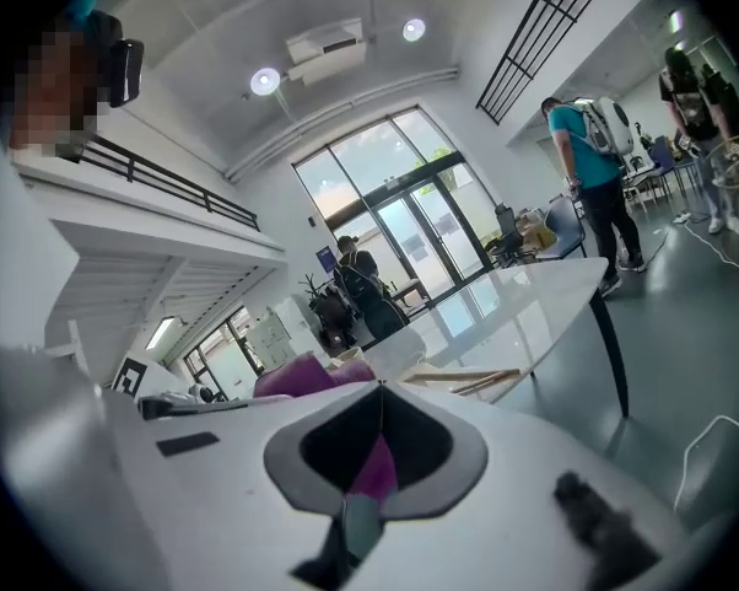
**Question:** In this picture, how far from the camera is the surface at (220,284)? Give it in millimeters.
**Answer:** 3189 mm.

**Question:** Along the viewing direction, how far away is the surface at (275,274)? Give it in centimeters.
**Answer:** 368.4 cm.

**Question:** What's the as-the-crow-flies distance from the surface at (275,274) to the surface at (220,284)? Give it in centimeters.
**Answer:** 114.8 cm.

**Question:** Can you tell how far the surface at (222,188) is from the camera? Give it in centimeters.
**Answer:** 302.1 cm.

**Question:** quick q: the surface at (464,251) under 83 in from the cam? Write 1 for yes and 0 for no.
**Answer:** 0

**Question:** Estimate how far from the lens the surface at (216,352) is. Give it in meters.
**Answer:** 4.186 m.

